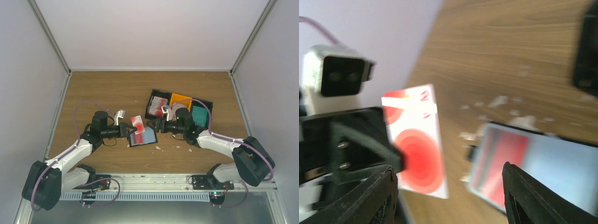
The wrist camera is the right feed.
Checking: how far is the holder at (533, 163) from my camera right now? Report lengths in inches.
roughly 7.7 inches

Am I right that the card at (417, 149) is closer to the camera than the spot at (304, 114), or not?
yes

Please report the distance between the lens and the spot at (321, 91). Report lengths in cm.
roughly 16.6 centimeters

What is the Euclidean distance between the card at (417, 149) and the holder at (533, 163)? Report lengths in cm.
roughly 13.0 centimeters

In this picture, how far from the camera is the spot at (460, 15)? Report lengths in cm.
roughly 46.5 centimeters

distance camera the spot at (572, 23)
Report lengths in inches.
roughly 8.8 inches

